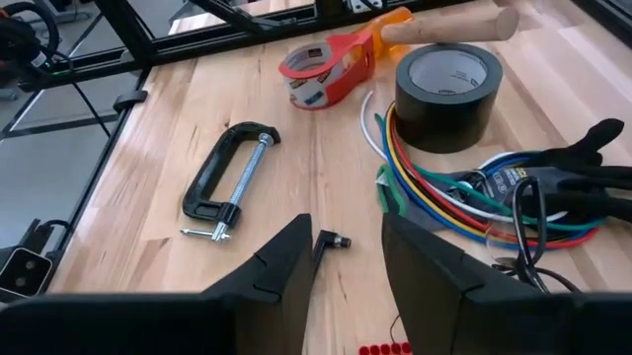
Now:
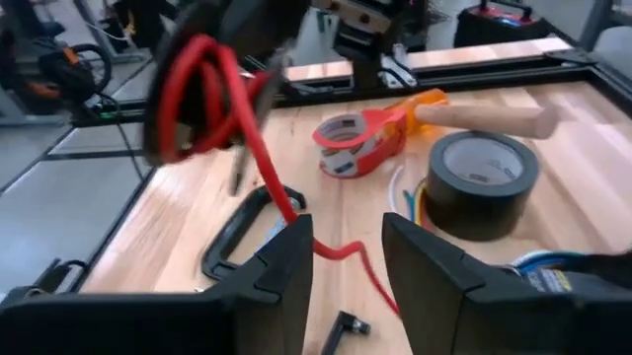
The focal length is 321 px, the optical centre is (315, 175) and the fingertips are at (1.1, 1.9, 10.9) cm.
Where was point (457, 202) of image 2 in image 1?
[424, 115]
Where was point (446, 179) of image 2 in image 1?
[413, 94]
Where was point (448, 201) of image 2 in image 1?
[416, 116]
